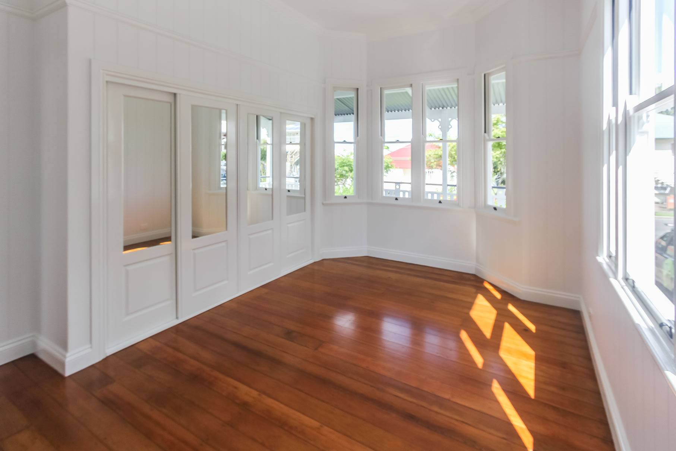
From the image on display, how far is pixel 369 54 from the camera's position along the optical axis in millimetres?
5547

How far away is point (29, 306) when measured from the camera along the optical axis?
2822 mm

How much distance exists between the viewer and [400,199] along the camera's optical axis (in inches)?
219

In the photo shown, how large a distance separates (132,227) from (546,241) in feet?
13.2

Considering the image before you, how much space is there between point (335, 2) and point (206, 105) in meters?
2.27

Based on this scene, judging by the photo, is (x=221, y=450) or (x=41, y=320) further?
(x=41, y=320)

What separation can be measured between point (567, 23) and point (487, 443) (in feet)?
12.7

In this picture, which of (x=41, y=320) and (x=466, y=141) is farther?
(x=466, y=141)

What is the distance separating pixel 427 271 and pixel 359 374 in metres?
2.83

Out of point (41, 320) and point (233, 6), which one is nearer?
point (41, 320)

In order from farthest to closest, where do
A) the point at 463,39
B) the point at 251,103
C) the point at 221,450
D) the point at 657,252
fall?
the point at 463,39, the point at 251,103, the point at 221,450, the point at 657,252

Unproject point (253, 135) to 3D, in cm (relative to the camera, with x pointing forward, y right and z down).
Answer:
(415, -99, -105)

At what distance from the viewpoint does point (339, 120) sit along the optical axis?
5.64 meters

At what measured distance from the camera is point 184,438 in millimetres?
1937

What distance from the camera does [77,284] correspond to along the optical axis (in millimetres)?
2594

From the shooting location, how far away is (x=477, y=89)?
15.2 feet

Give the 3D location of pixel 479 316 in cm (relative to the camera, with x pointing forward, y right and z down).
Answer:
(353, 139, 90)

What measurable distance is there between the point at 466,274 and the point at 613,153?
2.97 metres

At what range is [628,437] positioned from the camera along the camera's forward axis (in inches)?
66.1

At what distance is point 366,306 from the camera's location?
3.81 m

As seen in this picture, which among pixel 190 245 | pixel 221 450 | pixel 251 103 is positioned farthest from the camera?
pixel 251 103

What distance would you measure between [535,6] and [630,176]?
2.80m

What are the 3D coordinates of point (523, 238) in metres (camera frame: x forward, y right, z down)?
(3.95, 2.05, 0.15)
